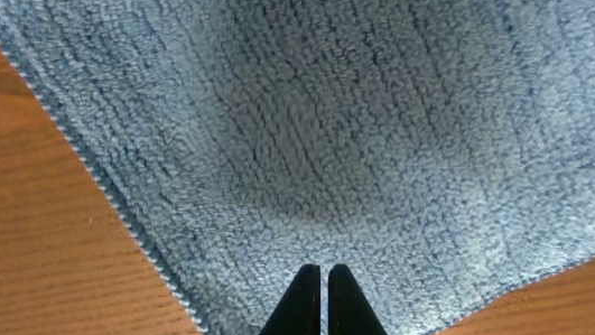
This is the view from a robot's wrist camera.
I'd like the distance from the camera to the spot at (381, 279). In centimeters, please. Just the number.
11.7
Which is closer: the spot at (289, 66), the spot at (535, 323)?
spot at (289, 66)
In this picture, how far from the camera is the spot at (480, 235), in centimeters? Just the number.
11.1
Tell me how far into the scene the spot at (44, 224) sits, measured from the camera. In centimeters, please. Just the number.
12.2
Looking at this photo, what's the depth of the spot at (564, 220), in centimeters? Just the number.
10.8
